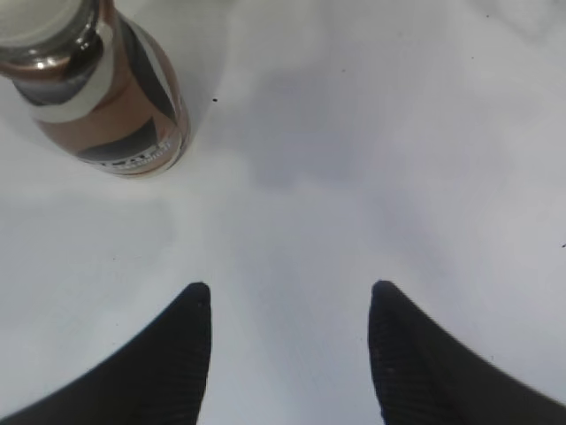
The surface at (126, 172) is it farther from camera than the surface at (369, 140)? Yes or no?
No.
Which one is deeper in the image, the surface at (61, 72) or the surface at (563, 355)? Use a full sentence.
Checking the surface at (563, 355) against the surface at (61, 72), the farther from the camera turns out to be the surface at (563, 355).
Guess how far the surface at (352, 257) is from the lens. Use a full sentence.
Relative to the camera, the surface at (352, 257) sits at a depth of 10.1 in.
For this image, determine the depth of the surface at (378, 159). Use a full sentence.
From where the picture was taken, the surface at (378, 159) is about 10.4 in away.
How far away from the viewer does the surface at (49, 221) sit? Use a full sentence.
In camera coordinates, the surface at (49, 221) has a depth of 9.2 in.
